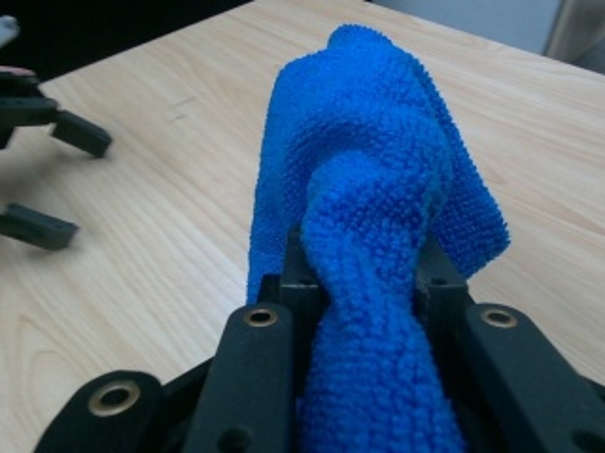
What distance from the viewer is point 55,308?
24.3 cm

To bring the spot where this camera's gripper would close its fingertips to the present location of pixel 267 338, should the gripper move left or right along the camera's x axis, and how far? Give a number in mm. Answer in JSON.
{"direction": "left", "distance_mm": 19}

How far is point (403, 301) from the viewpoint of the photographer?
76mm

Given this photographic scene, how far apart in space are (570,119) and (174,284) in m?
0.322

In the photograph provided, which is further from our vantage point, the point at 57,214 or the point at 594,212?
the point at 57,214

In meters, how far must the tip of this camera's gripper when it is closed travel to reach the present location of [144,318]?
0.165

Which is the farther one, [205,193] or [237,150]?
[237,150]

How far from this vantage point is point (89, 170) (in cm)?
32.9

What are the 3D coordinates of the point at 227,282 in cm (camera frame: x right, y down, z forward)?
(-4.4, 3.3, 24.4)

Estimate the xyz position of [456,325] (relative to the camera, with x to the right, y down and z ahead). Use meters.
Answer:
(0.028, 0.018, 0.073)

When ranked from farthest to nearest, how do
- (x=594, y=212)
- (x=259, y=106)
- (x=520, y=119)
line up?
(x=259, y=106)
(x=520, y=119)
(x=594, y=212)

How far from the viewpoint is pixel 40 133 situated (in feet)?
1.221

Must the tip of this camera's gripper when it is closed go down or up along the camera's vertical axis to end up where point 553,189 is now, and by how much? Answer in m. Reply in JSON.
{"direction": "up", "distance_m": 0.031}

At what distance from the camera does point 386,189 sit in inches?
3.31

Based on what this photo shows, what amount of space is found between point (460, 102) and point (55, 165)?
340mm

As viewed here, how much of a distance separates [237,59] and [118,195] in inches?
8.29

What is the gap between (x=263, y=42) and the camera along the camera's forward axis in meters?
0.457

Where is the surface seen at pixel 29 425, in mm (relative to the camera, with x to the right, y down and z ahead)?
(-130, 95, 200)

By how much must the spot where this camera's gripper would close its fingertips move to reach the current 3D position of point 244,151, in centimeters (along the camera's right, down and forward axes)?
(-5.8, -6.5, 21.5)

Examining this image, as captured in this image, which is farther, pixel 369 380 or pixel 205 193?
pixel 205 193

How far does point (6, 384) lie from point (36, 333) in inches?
1.12

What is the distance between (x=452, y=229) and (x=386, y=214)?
5.5 centimetres

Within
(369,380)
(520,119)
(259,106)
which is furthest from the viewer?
(259,106)

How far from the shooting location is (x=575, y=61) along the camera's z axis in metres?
1.471

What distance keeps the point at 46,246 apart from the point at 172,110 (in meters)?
0.171

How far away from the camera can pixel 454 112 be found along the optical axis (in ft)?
1.111

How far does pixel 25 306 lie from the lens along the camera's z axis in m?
0.247
